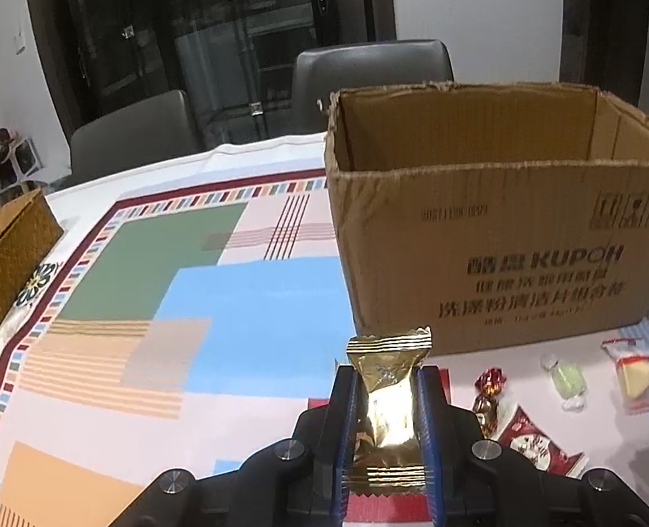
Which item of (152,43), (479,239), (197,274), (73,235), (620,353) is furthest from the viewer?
(152,43)

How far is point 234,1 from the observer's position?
1.18 meters

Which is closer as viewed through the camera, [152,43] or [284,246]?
[284,246]

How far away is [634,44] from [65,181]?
351.6 centimetres

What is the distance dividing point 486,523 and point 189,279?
369 mm

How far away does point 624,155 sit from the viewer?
0.742ft

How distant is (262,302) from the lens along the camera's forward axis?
0.33 m

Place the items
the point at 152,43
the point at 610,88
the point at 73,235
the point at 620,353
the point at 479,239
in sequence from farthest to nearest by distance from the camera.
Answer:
the point at 610,88 > the point at 152,43 > the point at 73,235 > the point at 620,353 > the point at 479,239

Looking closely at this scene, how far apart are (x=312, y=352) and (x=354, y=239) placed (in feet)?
0.41

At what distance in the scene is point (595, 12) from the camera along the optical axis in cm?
207.2

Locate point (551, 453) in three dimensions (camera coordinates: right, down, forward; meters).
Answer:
(0.122, 0.106, 0.167)

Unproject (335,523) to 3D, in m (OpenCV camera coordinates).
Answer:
(0.000, 0.049, 0.061)

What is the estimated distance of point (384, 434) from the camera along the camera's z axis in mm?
106

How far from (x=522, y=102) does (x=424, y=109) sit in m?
0.08

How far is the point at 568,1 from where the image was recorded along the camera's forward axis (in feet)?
7.45

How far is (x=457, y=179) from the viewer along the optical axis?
0.16 meters

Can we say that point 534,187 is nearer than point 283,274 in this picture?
Yes

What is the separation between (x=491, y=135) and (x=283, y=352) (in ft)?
0.79

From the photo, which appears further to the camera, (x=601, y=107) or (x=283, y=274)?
(x=283, y=274)

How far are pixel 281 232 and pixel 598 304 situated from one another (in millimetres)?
312

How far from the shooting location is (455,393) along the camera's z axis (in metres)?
0.23

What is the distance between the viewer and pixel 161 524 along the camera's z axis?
0.05 metres

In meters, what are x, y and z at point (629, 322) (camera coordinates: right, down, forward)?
(0.233, 0.044, 0.224)
